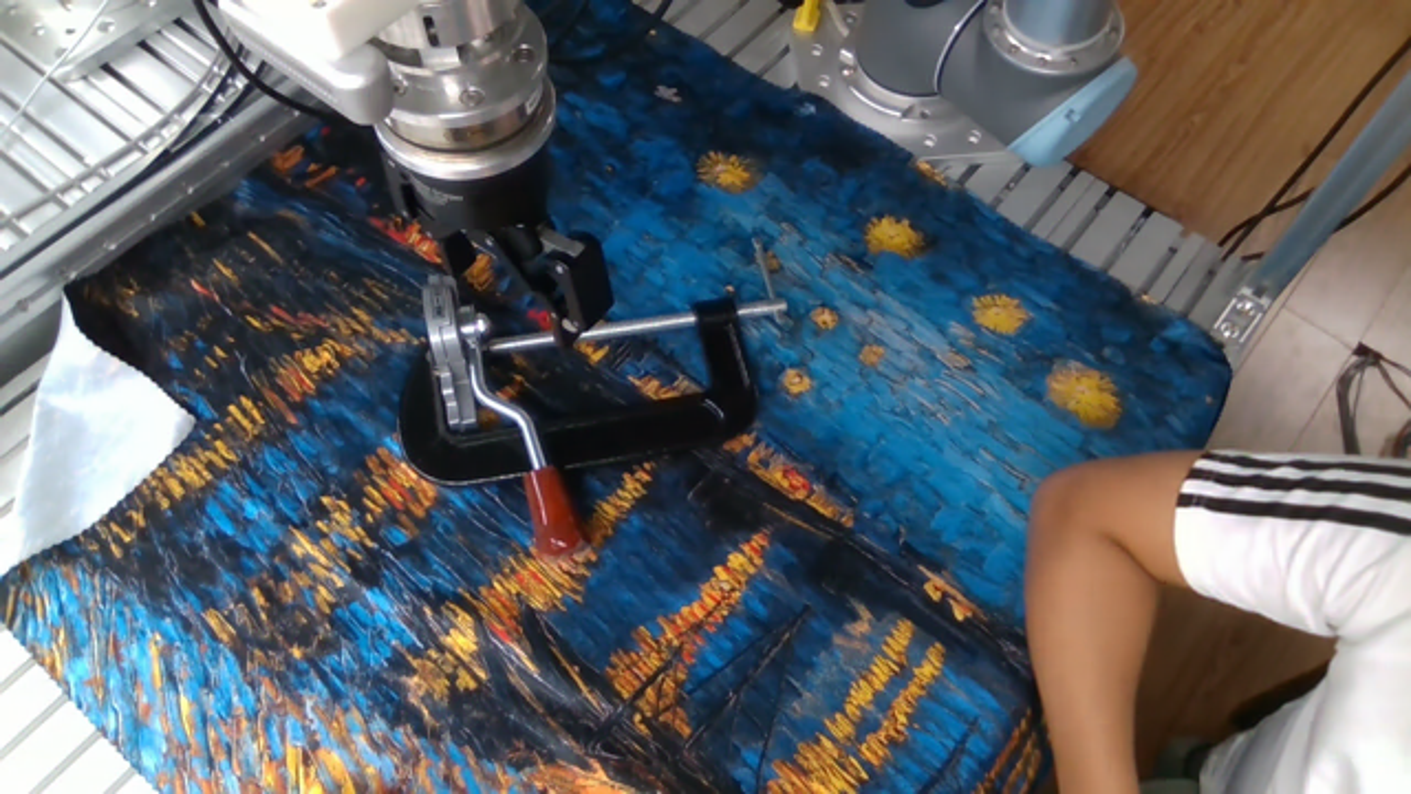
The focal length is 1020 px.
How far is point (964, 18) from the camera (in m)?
0.886
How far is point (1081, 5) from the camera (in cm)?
76.9
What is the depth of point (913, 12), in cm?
90.6
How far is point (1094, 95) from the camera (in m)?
0.835
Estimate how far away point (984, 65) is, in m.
0.870
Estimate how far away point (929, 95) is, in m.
0.986
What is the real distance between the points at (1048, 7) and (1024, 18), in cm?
2.6
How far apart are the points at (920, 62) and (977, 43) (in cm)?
6.3
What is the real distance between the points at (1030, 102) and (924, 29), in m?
0.123
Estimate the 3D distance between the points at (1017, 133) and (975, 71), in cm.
6.5
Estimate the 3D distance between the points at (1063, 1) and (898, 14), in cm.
18.2
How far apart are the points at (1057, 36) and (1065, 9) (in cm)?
2.7
